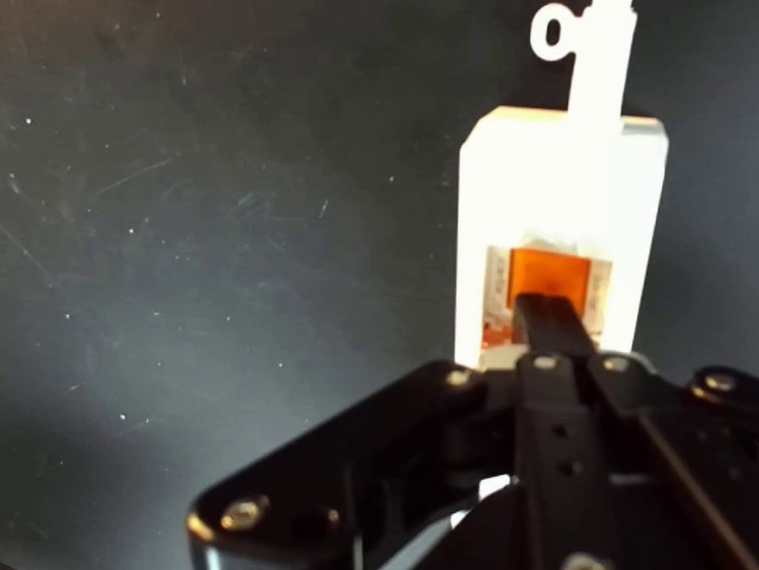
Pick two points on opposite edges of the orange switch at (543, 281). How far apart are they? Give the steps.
Physical span: about 2.2 cm
Opposite edges: (508, 277), (588, 286)
Span in the image = sqrt((588 - 508)^2 + (286 - 277)^2) = 81 px
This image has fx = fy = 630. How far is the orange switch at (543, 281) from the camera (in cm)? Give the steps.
Distance from the camera = focal length * physical span / span in the image = 630 * 2.2 / 81 = 17.1 cm
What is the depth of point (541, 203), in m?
0.170
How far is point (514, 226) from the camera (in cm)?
17.4
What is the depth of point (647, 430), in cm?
10.1
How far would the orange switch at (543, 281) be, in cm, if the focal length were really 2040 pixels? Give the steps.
Distance from the camera = focal length * physical span / span in the image = 2040 * 2.2 / 81 = 55.4 cm
